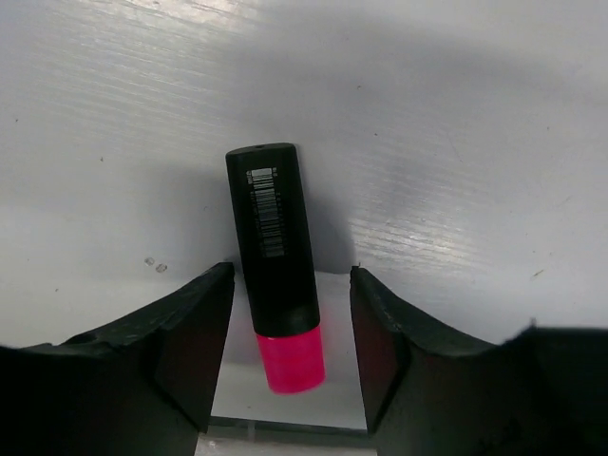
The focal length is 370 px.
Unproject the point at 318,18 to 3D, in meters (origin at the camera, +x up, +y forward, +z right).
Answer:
(0.066, 0.116, 0.005)

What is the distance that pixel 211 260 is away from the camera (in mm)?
148

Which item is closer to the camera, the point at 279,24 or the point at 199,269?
the point at 279,24

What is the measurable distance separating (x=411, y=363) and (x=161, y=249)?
11.0cm

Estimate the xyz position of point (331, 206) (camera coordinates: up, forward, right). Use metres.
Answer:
(0.009, 0.143, 0.010)

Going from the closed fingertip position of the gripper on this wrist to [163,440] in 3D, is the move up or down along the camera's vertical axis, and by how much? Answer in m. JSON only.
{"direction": "down", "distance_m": 0.029}

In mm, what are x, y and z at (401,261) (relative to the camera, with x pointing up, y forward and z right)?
(-13, 156, 41)

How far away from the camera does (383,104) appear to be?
129 mm

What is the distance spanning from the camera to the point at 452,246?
0.15 meters

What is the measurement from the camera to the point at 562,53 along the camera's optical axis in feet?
0.42

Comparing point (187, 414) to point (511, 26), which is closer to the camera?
point (187, 414)

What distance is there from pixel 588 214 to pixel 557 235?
0.01 m

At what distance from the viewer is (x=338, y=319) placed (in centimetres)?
16.6

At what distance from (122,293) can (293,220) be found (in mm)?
78

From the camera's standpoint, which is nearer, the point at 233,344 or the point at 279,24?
the point at 279,24

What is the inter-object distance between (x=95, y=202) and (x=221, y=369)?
0.09 metres

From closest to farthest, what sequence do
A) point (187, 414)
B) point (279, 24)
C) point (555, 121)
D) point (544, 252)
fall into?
point (187, 414) → point (279, 24) → point (555, 121) → point (544, 252)

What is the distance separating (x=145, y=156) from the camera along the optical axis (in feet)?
0.42

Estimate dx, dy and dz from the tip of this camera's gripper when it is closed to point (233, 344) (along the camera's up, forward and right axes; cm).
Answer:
(-3.4, 1.7, -2.6)

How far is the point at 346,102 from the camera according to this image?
12.7cm

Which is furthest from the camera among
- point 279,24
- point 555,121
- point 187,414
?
point 555,121

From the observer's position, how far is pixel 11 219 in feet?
0.44

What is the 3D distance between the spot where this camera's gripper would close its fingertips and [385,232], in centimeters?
4.2

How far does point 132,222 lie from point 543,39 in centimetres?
15.7

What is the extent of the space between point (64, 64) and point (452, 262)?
159 millimetres

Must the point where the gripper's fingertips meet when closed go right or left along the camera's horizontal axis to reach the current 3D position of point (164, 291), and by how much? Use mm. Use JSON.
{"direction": "left", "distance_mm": 51}

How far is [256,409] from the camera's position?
186mm
